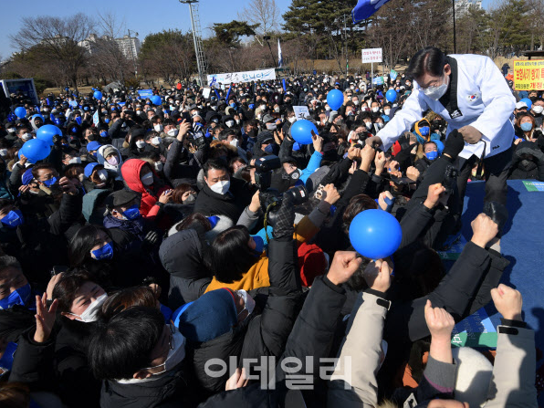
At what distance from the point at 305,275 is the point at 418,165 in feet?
10.7

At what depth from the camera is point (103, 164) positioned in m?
5.68

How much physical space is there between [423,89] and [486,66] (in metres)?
0.47

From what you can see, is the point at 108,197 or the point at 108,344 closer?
the point at 108,344

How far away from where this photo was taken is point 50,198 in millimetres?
4629

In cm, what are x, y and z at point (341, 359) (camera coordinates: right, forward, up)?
(33, 172, -73)

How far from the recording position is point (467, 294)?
1.92 metres

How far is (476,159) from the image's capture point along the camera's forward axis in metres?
2.98

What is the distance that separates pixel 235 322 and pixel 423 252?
4.37 ft

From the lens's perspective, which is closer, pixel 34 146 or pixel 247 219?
pixel 247 219

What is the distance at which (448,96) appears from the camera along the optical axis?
290 cm

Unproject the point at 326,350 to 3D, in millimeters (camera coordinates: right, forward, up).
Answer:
(251, 1692, -676)

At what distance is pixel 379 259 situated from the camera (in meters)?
2.03

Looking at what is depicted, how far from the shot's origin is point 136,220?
12.2 feet

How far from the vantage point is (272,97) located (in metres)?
16.1

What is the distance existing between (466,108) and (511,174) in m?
3.13

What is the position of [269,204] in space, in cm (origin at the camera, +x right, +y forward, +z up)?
(-1, 219, 0)

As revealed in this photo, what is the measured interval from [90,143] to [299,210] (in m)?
6.31

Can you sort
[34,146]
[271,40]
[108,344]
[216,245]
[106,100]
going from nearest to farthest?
[108,344] → [216,245] → [34,146] → [106,100] → [271,40]

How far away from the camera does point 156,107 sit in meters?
15.2

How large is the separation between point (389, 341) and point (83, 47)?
4985cm

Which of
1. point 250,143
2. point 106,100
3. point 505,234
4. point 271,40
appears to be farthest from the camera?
point 271,40

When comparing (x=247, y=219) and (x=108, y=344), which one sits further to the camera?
(x=247, y=219)
